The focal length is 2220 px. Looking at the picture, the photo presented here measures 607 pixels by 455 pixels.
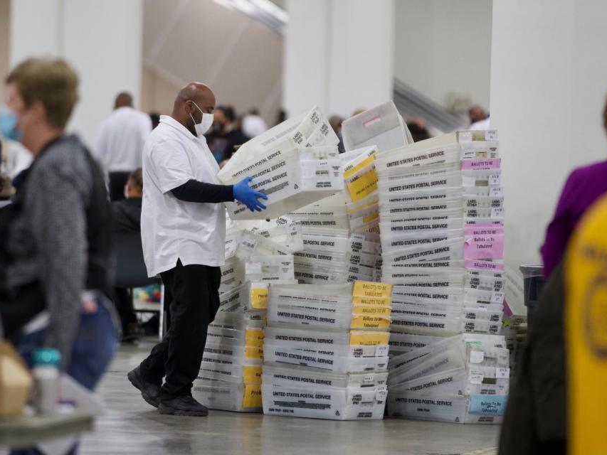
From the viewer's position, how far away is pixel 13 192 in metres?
19.5

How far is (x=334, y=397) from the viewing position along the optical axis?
40.4 feet

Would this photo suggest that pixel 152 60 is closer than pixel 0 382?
No

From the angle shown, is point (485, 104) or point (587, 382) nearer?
point (587, 382)

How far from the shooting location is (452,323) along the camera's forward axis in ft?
41.6

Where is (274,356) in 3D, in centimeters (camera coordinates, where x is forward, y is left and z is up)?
(1263, 17, -73)

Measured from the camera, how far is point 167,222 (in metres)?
11.9

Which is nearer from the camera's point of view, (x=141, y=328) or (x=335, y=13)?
(x=141, y=328)

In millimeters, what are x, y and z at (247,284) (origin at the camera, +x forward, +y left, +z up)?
(12908, 323, -329)

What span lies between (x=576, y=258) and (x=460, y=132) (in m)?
8.23

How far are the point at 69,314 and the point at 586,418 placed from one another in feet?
5.88

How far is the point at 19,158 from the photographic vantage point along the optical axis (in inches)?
1111

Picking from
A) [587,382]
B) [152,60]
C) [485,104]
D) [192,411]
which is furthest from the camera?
[152,60]

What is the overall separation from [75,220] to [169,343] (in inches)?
252

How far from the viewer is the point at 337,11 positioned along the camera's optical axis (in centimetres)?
3372

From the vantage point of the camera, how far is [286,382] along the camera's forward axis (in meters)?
12.6

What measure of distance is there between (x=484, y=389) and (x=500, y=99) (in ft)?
8.60

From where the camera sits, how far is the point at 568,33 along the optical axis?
45.1 feet

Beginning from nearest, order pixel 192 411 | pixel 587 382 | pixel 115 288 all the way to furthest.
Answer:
pixel 587 382, pixel 192 411, pixel 115 288

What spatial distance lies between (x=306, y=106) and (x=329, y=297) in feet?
76.1

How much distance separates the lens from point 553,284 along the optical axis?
21.8 ft

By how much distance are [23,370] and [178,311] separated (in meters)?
6.44

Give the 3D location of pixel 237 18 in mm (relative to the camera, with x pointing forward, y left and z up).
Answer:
(50291, 1499, 4730)
